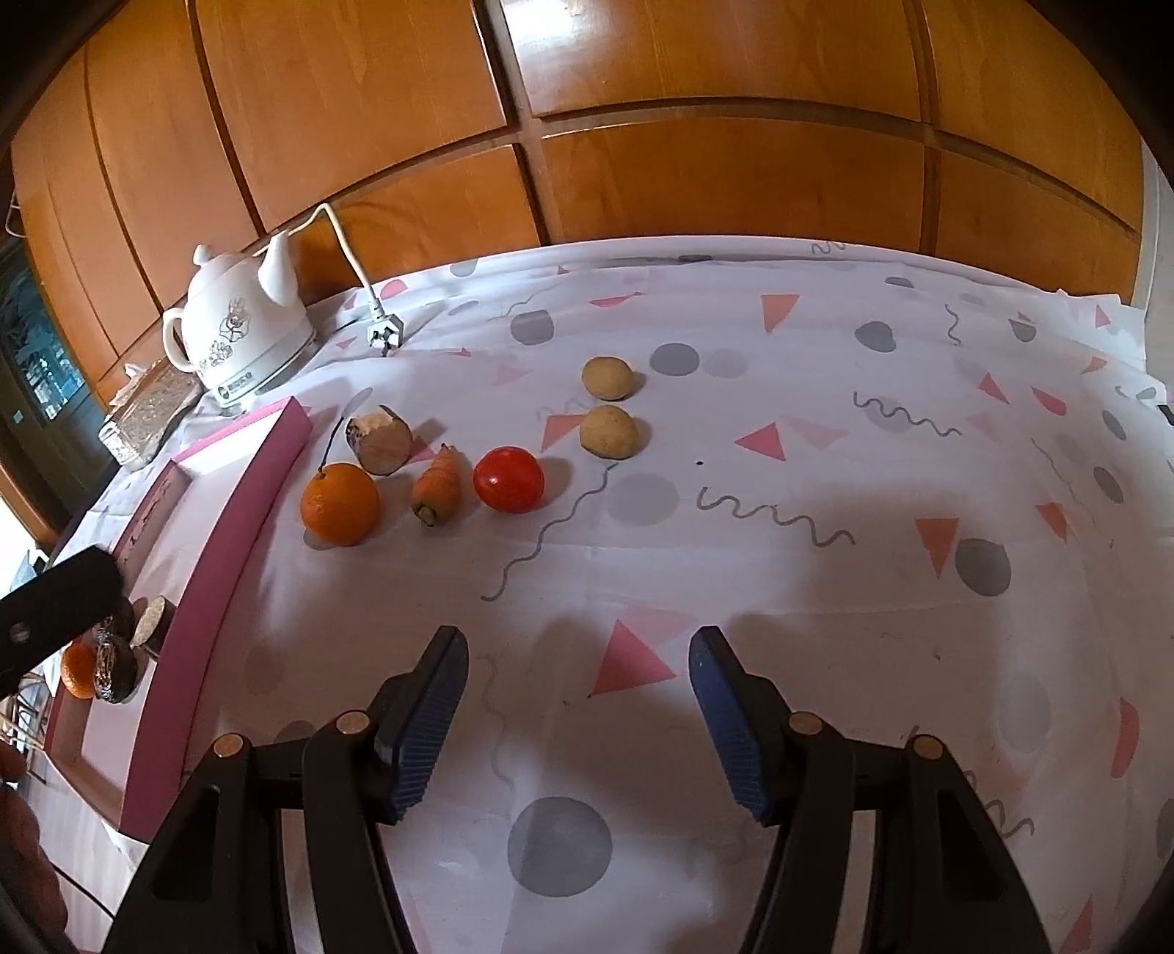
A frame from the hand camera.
1. Estimate the red tomato at [507, 478]'s real width, not how big it looks in the image. Give it in millimetres. Format: JSON
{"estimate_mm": 31}
2. What's the distance to the carrot at [438, 488] from the camera position, in millimetres? Format: JSON
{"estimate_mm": 194}
3. What's the distance between the carrot at [438, 488] and the orange at [340, 498], in millimetres? Format: JSON
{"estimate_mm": 47}
